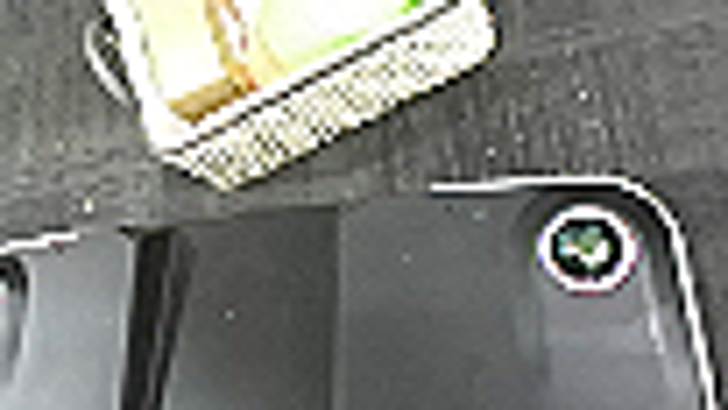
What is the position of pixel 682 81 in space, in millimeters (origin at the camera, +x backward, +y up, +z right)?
(-692, 130, 328)

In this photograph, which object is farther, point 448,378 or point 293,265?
point 293,265

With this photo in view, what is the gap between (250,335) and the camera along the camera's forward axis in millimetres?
521

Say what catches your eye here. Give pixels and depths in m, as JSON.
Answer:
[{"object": "floor", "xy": [696, 53], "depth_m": 0.692}, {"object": "basket", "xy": [321, 95], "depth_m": 0.662}]

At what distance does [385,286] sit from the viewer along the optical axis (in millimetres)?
457

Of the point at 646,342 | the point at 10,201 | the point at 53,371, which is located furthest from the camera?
the point at 10,201

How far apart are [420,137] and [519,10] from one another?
187 millimetres

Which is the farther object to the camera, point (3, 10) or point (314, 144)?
point (3, 10)

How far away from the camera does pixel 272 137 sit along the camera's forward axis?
0.717m

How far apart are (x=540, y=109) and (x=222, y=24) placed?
0.386 metres

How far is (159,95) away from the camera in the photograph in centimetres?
69.6

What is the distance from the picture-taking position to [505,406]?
0.412 metres

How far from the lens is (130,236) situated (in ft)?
1.795

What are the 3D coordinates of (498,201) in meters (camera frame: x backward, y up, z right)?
(-0.451, 0.003, 0.093)

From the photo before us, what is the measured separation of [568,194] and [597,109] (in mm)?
313

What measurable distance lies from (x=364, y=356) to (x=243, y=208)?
0.414 meters

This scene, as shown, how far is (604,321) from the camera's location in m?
0.406

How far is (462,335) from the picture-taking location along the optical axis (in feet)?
1.418
